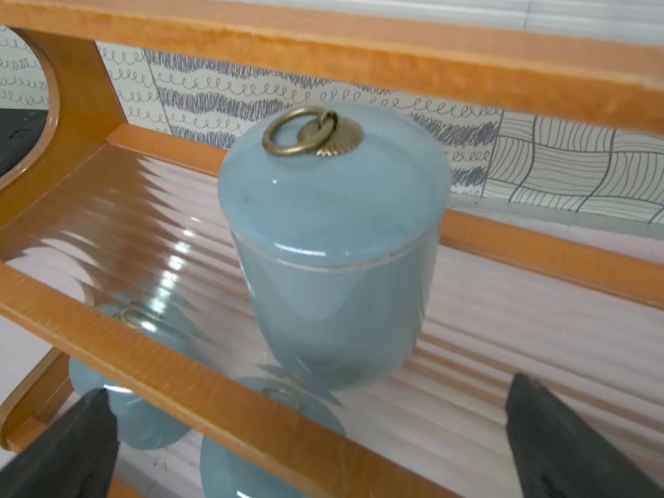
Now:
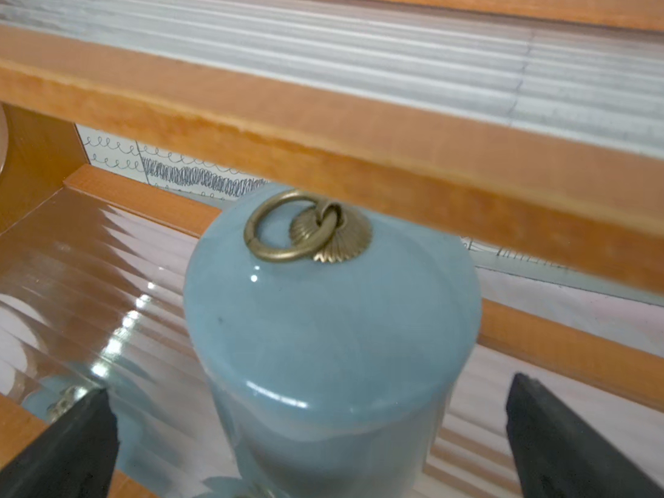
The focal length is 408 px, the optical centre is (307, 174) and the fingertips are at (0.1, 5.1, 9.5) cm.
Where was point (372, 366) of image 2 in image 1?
[362, 225]
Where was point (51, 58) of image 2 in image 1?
[113, 3]
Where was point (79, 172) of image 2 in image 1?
[119, 130]
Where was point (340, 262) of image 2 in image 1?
[337, 155]
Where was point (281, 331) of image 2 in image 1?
[295, 204]
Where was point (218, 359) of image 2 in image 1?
[248, 228]
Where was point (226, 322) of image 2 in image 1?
[251, 200]
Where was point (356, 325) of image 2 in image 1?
[350, 198]
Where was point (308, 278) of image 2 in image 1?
[312, 168]
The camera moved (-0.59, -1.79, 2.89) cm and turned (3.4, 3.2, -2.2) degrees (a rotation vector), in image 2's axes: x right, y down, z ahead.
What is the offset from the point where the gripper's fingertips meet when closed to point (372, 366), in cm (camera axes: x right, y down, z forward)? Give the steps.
Match in image 1: (362, 225)
Lens distortion: small
Corrected for the turn = (362, 225) rotated by (-3.4, -3.2, 2.2) degrees = (337, 251)
Parallax in y = 251 - 366 = -115 px
Pixels from centre = 251 - 174 = 77 px
Depth = (focal length * move down - pixels from centre * move ahead) / parallax = (408 * (-1.79) - 77 * 2.89) / (-115) = (-730.32 - 222.53) / (-115) = -952.85 / (-115) = 8.3 cm
Right of the camera: about 1.3 cm
Down from the camera: about 3.6 cm
Offset = (right, down, depth) - fingertips = (1.3, 3.6, 8.3) - (0.1, 5.1, 9.5) = (1.2, -1.5, -1.2) cm
Is that point where the fingertips would close? no
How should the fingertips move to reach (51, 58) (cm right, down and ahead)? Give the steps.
Match in image 1: (113, 3)
Lens distortion: small
Corrected for the turn = (113, 3) rotated by (-3.4, -3.2, 2.2) degrees = (96, 19)
Parallax in x = 96 - 51 = 45 px
Pixels from centre = 96 - 307 = -211 px
Depth = (focal length * move right - pixels from centre * move ahead) / parallax = (408 * (-0.59) - (-211) * 2.89) / 45 = (-240.72 - (-609.79)) / 45 = 369.07 / 45 = 8.2 cm
Right of the camera = (x - centre x) * depth / focal length = (51 - 307) * 8.2 / 408 = -5.1 cm
Down from the camera = (y - centre y) * depth / focal length = (58 - 174) * 8.2 / 408 = -2.3 cm
Offset = (right, down, depth) - fingertips = (-5.1, -2.3, 8.2) - (0.1, 5.1, 9.5) = (-5.2, -7.4, -1.3) cm
Is that point where the fingertips would close? no
